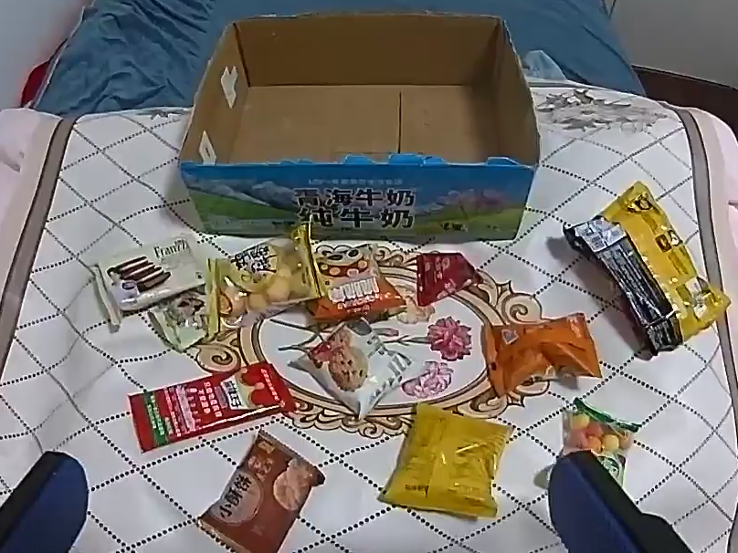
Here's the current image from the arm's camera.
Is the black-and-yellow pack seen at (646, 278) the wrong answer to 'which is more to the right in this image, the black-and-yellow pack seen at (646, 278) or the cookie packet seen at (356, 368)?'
no
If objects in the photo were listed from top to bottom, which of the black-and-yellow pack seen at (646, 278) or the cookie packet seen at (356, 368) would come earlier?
the black-and-yellow pack
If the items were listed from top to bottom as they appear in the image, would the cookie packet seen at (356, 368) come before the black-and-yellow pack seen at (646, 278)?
no
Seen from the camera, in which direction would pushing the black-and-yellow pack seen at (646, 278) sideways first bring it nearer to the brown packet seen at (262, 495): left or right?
left
